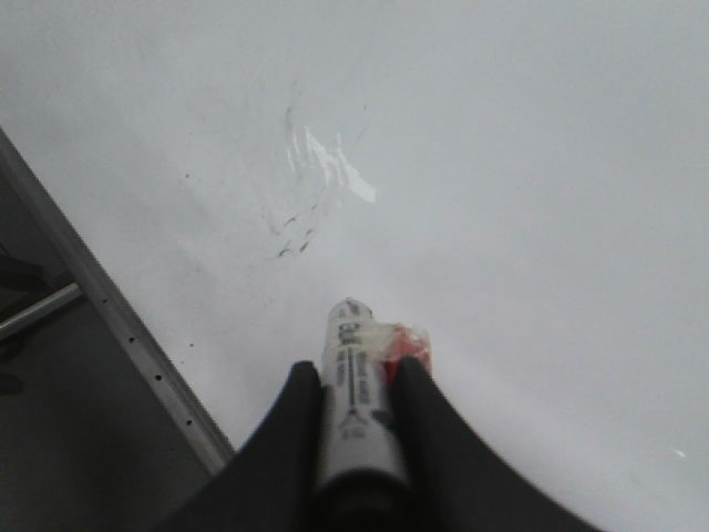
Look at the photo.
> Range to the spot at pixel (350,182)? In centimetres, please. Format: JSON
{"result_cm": 25.0}
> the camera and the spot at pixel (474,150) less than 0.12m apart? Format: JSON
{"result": false}
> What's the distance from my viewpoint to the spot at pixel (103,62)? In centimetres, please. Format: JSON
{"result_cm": 34.6}
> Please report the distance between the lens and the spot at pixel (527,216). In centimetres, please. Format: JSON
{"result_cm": 21.0}
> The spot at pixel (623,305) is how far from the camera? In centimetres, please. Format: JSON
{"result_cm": 19.2}
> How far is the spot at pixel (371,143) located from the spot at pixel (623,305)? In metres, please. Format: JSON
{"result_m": 0.123}
